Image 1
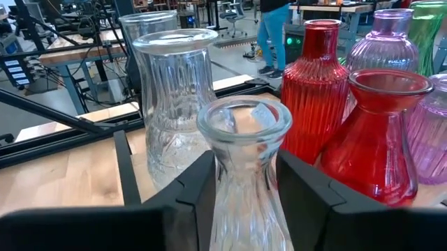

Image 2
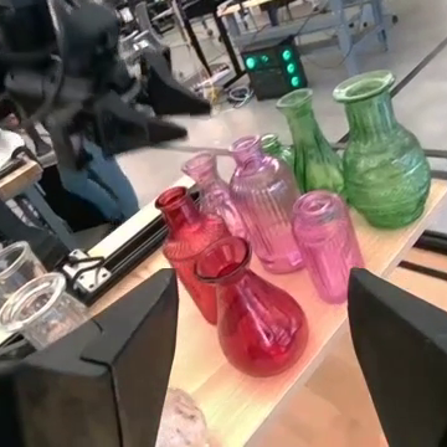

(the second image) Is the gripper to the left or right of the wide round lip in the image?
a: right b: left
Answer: b: left
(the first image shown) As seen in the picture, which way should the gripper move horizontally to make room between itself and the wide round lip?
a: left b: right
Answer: a: left
